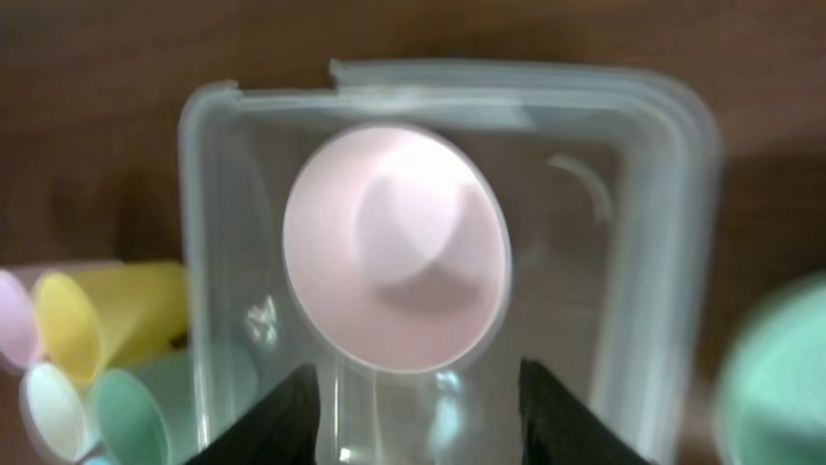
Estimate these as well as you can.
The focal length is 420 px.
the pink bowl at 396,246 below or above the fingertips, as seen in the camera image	Above.
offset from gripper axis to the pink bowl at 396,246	0.3 inches left and 1.6 inches down.
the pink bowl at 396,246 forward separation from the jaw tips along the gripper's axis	5.9 inches.
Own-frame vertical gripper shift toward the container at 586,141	Up.
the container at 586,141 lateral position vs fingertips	3.3 inches right.
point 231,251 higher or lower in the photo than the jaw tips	Higher.
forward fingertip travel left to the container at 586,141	5.1 inches.
